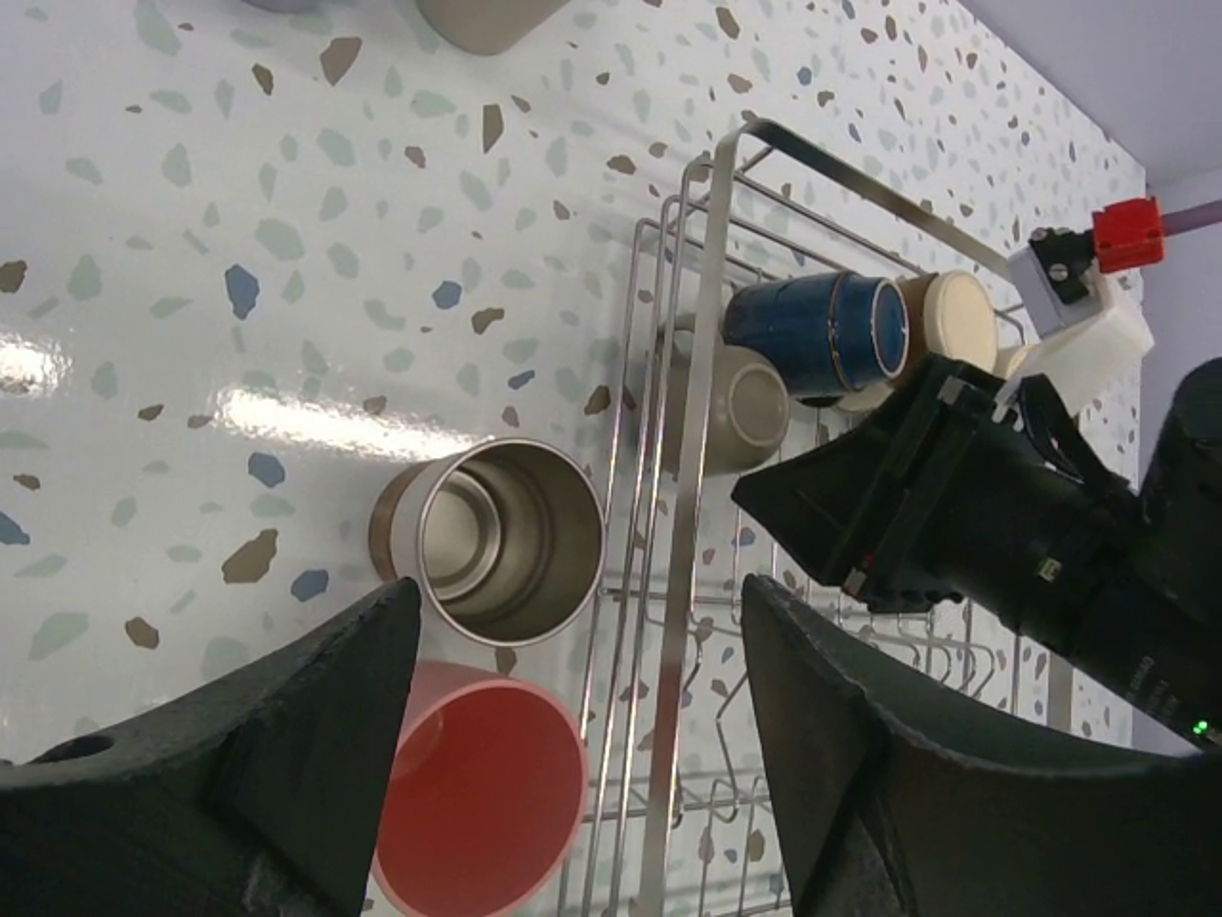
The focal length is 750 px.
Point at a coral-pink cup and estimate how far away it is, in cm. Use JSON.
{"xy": [485, 793], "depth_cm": 28.5}
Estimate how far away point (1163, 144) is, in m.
0.778
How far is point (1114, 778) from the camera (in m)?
0.042
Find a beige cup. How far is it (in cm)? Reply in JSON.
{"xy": [749, 405], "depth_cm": 35.1}
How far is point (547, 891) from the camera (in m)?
0.368
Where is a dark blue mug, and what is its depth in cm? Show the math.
Location: (829, 329)
Opposite edges: (809, 278), (823, 396)
Span in pixels = sqrt((823 - 809)**2 + (396 - 278)**2) = 119 px
Real span ~ 6.0 cm
Distance from the camera = focal length * real span / span in pixels = 750 * 6.0 / 119 = 37.8 cm
